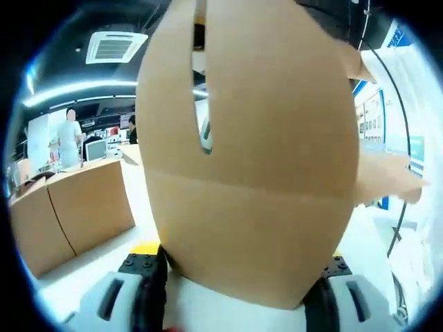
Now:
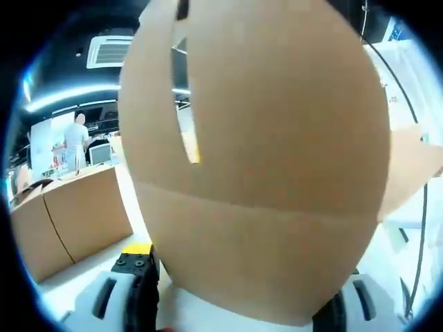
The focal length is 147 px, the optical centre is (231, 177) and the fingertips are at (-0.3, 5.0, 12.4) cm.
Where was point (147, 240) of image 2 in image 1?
[153, 237]
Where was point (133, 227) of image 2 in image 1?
[136, 220]
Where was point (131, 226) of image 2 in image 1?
[133, 219]
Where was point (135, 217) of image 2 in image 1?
[136, 210]
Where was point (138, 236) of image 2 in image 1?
[141, 229]
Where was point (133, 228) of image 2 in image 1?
[135, 221]
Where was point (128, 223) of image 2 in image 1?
[131, 216]
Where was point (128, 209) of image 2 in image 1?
[130, 202]
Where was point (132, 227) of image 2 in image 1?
[134, 220]
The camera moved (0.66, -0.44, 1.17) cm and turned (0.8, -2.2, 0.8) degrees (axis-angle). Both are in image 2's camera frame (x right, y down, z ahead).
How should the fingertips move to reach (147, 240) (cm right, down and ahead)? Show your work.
Match in image 1: (153, 237)
Lens distortion: too large to triangulate
Estimated depth ≈ 13.1 cm
Right of the camera ≈ -9.3 cm
Down from the camera ≈ 6.9 cm
Offset = (right, down, depth) - fingertips = (-9.3, 6.9, 13.1) - (-0.3, 5.0, 12.4) = (-9.0, 1.9, 0.7) cm
Between the fingers? no
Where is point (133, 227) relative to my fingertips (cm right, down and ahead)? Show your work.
Match in image 1: (136, 220)
Lens distortion: too large to triangulate
Estimated depth ≈ 15.0 cm
Right of the camera ≈ -12.6 cm
Down from the camera ≈ 6.5 cm
Offset = (right, down, depth) - fingertips = (-12.6, 6.5, 15.0) - (-0.3, 5.0, 12.4) = (-12.3, 1.5, 2.6) cm
Between the fingers? no
